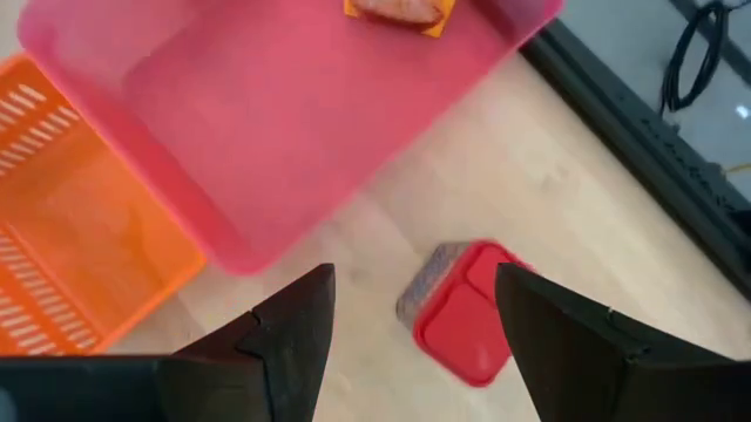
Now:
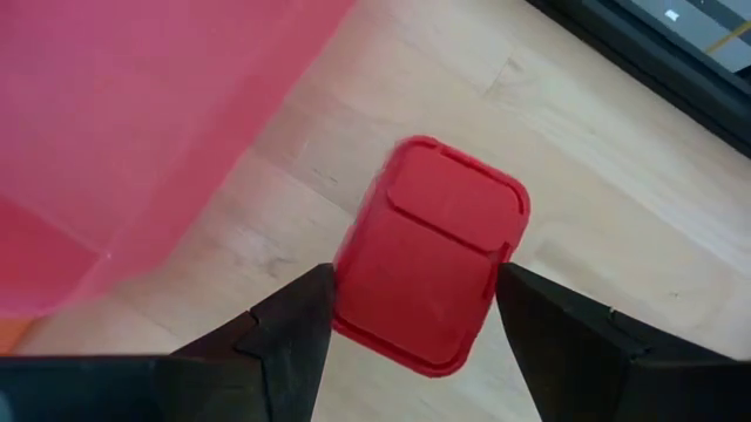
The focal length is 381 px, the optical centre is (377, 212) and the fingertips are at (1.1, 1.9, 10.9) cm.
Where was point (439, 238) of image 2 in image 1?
[488, 305]
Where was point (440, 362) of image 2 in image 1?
[480, 379]
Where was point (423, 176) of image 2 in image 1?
[488, 267]
